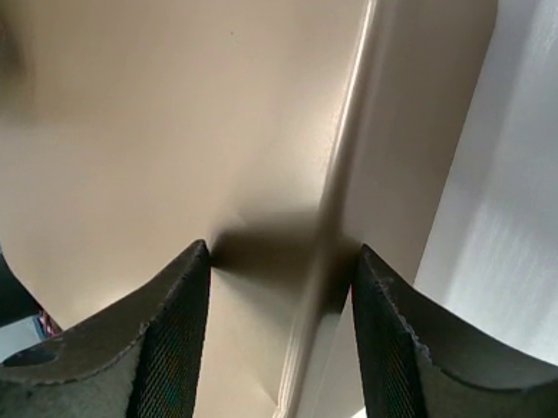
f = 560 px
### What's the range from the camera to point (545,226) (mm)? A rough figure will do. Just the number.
147

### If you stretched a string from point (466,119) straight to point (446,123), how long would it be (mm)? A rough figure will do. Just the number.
13

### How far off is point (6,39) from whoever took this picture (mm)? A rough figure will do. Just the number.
218

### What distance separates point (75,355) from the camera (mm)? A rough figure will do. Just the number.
80

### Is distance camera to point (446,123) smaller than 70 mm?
no

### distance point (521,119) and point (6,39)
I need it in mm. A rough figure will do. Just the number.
190

